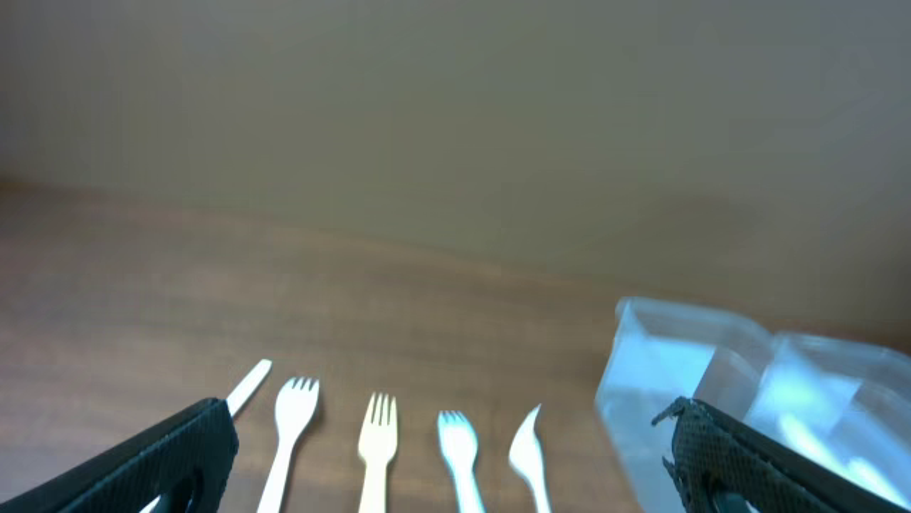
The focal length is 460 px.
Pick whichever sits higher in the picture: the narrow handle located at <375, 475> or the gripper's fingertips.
The gripper's fingertips.
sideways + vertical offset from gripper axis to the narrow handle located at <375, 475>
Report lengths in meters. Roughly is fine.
Left 0.05 metres, down 0.19 metres.
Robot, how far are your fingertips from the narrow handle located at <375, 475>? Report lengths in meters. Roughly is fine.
0.24 metres.
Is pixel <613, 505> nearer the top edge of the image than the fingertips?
No.
